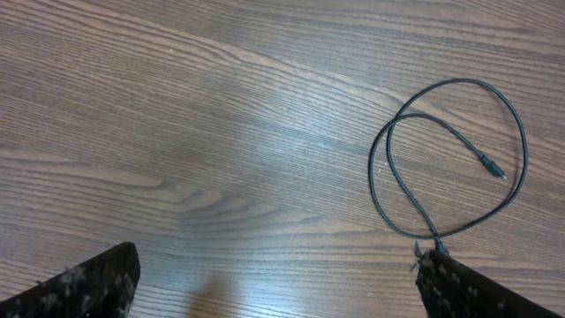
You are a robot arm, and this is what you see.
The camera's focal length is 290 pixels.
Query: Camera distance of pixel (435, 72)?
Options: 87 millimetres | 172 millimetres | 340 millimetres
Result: 340 millimetres
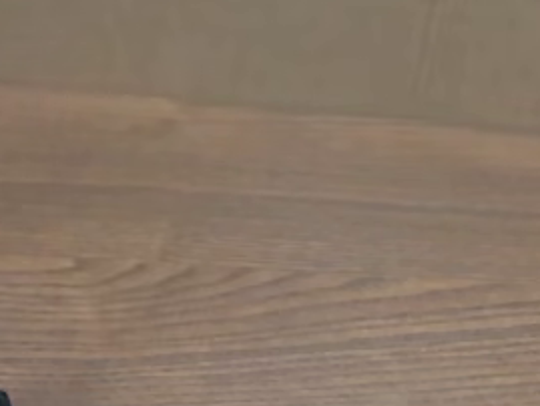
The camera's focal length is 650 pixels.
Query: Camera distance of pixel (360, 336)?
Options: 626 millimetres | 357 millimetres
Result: 357 millimetres
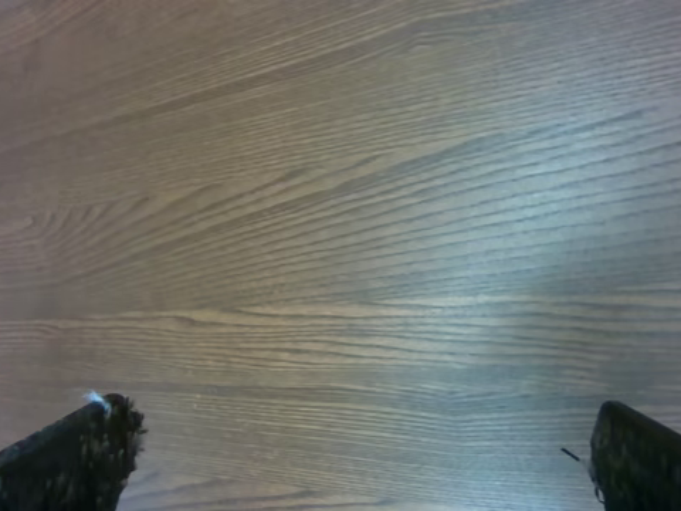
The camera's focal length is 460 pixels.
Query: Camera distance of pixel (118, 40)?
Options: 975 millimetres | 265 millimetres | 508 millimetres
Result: 508 millimetres
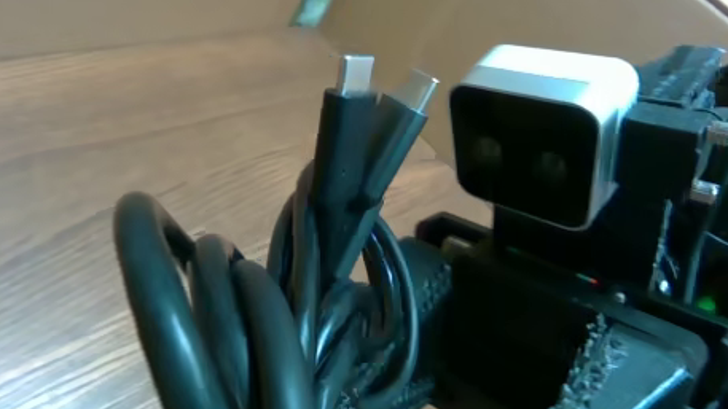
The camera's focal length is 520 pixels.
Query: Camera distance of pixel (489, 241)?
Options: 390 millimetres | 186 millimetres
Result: 186 millimetres
